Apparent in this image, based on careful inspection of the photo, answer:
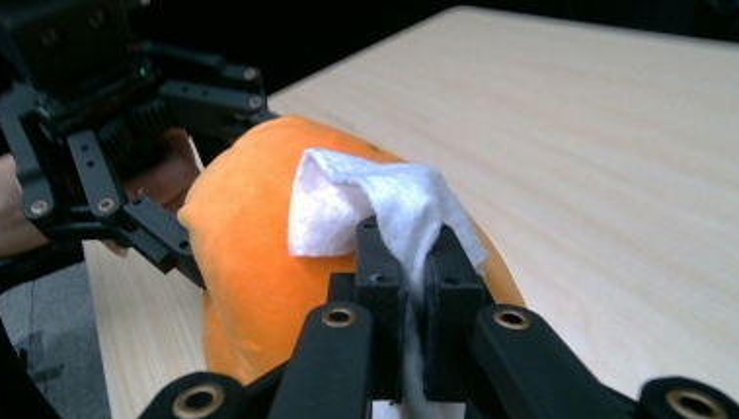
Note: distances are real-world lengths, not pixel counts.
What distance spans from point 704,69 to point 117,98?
0.473 m

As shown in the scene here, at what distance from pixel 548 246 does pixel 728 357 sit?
0.337 feet

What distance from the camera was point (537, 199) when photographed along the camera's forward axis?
0.313 meters

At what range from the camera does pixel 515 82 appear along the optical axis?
0.451 meters

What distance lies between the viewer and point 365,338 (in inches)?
2.46

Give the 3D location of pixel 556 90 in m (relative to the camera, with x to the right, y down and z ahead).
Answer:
(0.183, -0.117, 0.422)

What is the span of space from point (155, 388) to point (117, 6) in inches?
8.49

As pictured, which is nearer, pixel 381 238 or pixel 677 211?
pixel 381 238

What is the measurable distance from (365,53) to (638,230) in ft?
1.487

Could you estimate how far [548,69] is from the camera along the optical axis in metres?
0.457

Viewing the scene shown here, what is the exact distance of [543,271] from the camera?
0.866ft

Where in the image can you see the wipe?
[375, 209]

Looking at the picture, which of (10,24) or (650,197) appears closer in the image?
(10,24)

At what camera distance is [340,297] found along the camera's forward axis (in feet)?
0.277

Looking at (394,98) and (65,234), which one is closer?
(65,234)

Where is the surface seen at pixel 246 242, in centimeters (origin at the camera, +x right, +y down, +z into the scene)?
(-3.0, 0.8, 10.2)

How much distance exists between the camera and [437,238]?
9.1 cm

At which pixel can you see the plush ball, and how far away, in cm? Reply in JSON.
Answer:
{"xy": [258, 248], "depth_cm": 10.1}

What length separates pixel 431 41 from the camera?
59.2 cm
